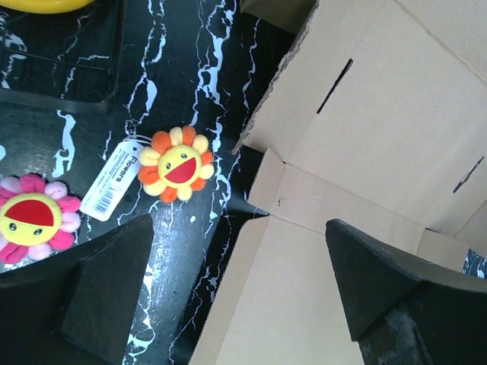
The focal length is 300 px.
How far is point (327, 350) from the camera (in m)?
0.380
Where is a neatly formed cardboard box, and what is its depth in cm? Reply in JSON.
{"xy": [367, 123], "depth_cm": 33.0}
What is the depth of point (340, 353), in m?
0.390
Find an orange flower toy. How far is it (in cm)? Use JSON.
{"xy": [176, 167], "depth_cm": 25.8}
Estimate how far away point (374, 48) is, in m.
0.287
